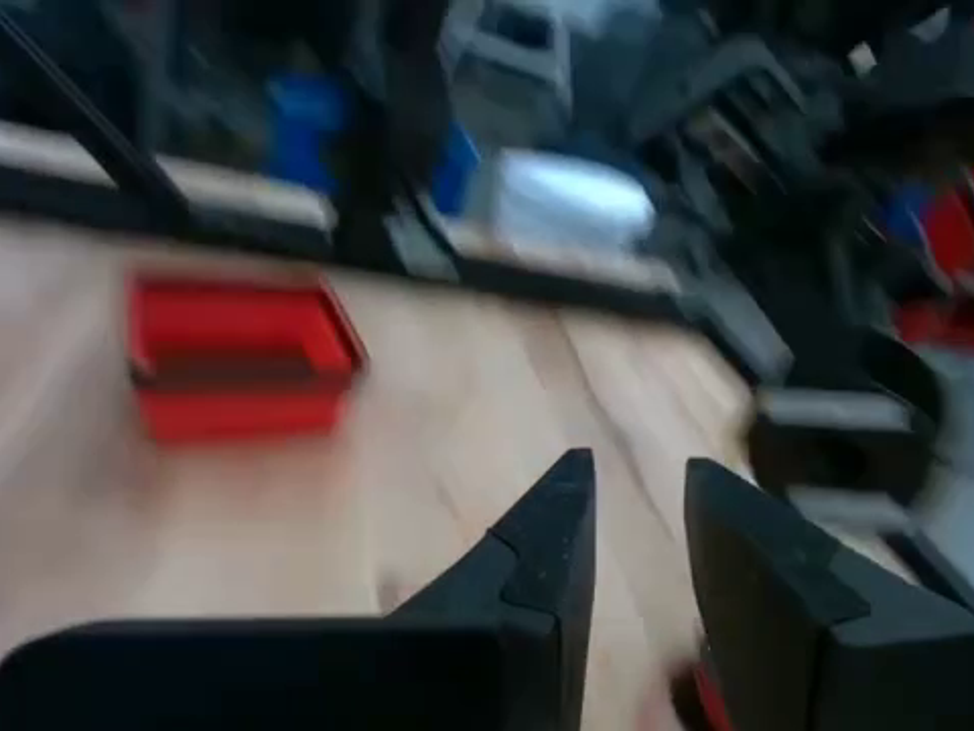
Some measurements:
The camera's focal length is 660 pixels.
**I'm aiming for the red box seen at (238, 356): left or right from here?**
left

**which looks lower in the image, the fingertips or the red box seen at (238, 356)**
the fingertips

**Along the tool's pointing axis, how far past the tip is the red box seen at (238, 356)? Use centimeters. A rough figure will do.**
29 centimeters

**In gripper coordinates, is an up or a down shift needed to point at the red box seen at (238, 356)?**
down

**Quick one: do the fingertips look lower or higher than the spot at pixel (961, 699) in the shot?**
higher

